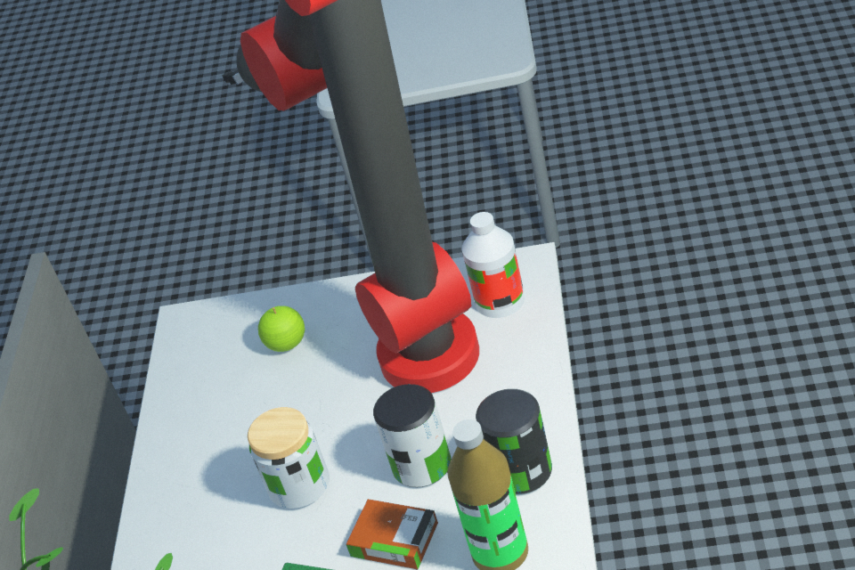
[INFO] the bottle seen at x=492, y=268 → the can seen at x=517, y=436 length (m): 0.3
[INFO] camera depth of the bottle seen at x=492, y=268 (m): 1.8
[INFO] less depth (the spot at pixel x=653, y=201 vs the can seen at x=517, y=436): can seen at x=517, y=436
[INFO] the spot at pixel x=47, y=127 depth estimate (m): 3.8
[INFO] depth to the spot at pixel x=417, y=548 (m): 1.6
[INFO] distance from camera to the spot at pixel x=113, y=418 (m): 2.1
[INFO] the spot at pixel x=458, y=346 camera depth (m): 1.8
